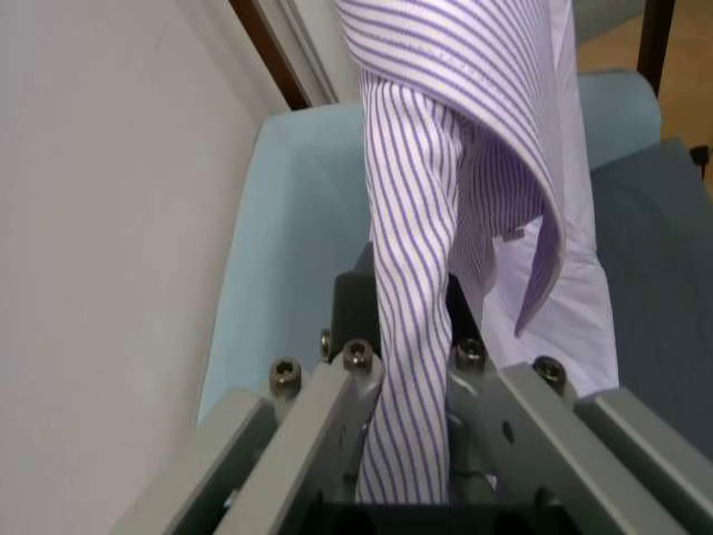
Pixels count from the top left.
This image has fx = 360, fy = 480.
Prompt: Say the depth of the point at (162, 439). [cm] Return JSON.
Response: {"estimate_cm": 45.2}

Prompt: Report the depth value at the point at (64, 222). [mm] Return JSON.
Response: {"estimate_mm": 391}

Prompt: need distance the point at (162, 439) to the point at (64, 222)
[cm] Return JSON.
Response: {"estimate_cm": 22.2}

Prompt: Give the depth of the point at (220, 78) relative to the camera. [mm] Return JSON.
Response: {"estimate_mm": 719}

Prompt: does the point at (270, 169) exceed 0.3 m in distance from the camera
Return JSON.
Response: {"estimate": true}

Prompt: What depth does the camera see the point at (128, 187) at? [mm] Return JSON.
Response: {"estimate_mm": 479}

